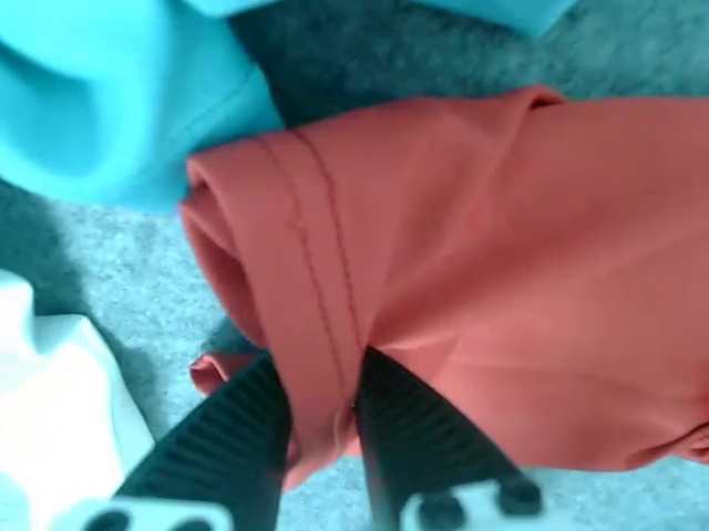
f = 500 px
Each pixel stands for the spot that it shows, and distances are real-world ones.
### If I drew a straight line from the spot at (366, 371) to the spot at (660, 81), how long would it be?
Just about 4.0 inches.

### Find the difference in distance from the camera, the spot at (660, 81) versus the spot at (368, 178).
1.0 inches more distance.

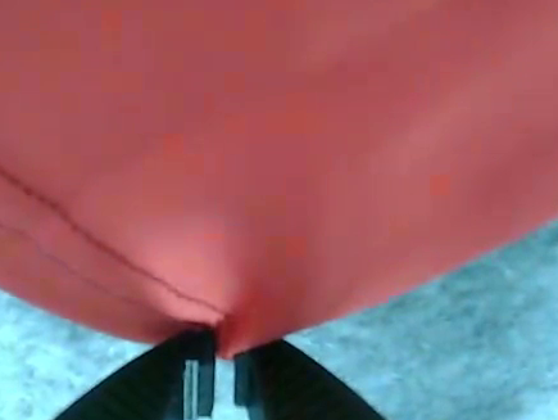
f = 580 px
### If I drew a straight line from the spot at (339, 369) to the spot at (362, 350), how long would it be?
Just about 0.4 inches.

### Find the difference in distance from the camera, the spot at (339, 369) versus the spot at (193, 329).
1.4 inches more distance.

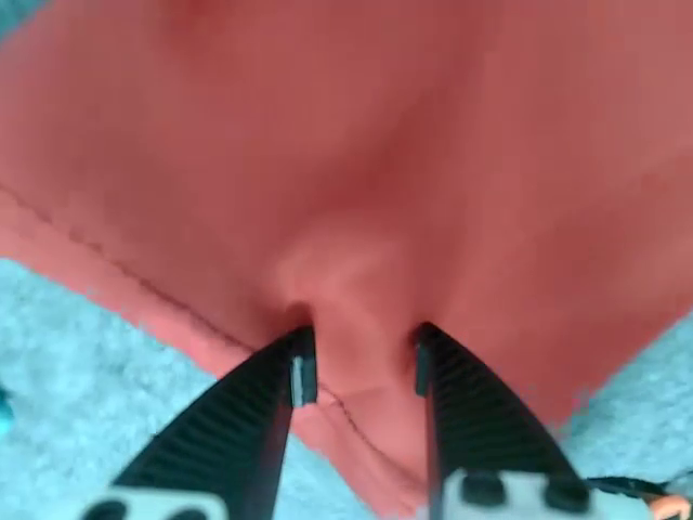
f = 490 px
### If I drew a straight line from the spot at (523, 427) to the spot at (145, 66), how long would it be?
Just about 3.7 inches.

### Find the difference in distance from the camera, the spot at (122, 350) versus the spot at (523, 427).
1.4 inches more distance.

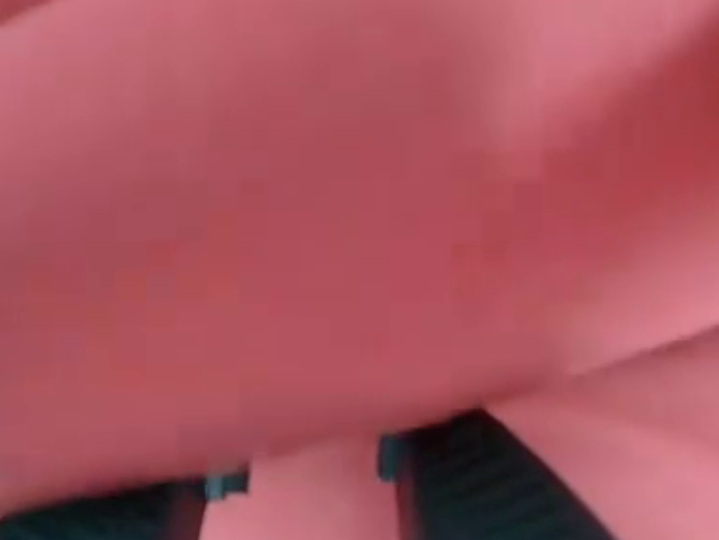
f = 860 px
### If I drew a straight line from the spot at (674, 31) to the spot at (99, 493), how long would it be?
Just about 3.4 inches.

